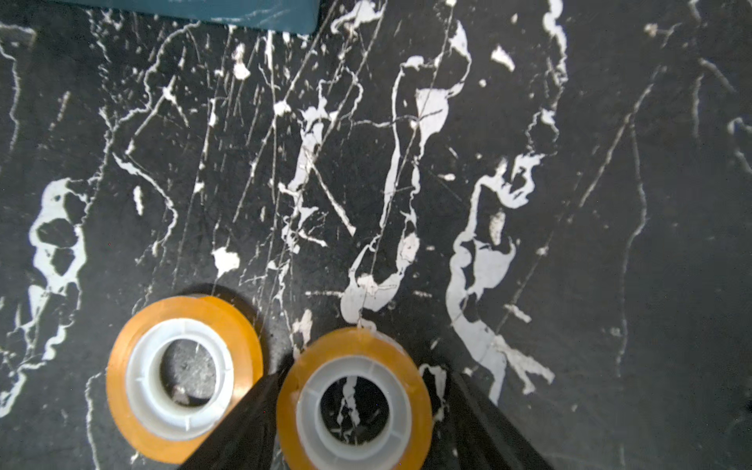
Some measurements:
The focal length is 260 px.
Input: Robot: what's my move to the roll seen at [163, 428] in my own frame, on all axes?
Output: 2.9 in left / 0.5 in down / 0.3 in back
